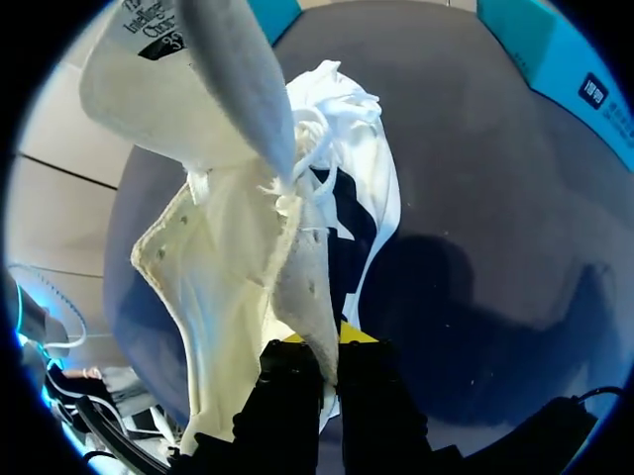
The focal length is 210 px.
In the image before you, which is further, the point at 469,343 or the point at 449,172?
the point at 449,172

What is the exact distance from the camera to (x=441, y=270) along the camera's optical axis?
133 mm

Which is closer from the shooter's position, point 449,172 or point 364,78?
point 449,172

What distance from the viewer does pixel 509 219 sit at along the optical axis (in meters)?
0.119

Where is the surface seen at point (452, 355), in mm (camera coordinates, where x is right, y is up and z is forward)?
(91, -84, 120)

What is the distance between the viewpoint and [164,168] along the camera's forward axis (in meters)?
0.266

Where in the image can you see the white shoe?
(249, 257)

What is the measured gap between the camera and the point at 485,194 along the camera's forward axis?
12.8cm

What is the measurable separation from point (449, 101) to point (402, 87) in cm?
4.9

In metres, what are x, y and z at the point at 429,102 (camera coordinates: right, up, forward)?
(0.094, 0.135, 0.149)

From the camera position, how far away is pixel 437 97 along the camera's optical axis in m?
0.147

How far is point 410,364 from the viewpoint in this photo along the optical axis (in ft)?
0.421

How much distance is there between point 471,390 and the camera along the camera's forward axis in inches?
4.26

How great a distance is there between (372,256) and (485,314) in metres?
0.100

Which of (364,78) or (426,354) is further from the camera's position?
(364,78)

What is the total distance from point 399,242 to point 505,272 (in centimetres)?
9.1

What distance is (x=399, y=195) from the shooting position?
14.8cm

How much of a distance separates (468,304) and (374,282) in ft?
0.240
